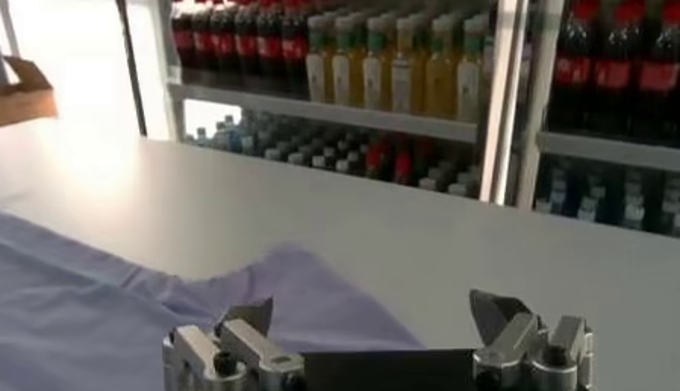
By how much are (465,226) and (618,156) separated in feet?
1.863

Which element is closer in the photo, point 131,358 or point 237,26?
point 131,358

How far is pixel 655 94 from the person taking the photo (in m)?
0.839

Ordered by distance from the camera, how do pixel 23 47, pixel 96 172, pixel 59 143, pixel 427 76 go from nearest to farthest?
pixel 96 172 < pixel 59 143 < pixel 427 76 < pixel 23 47

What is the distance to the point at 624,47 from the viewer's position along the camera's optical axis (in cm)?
84.2

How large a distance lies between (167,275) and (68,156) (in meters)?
0.361

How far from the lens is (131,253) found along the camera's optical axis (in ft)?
1.484

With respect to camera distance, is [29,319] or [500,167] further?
[500,167]

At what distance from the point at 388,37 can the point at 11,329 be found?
900 mm

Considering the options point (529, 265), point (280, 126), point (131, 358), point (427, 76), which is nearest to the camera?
point (131, 358)

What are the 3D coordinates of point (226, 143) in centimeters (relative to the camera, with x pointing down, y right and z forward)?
(-14.2, -30.8, 138.3)

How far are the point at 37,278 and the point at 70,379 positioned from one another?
14.3 centimetres

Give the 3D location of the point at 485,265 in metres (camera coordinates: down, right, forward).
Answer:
(0.058, 0.121, 0.413)

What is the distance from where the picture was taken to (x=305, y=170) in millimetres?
607

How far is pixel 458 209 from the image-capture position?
503mm

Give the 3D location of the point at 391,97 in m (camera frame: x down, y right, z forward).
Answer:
(-0.213, 0.114, 1.096)

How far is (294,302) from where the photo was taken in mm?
377

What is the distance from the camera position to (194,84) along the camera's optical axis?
136.5 centimetres

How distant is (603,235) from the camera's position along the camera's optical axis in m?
0.447

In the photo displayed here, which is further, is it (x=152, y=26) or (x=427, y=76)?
(x=152, y=26)

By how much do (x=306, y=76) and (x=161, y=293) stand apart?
0.890m

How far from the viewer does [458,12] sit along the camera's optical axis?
106.4cm

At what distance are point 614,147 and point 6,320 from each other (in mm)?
906
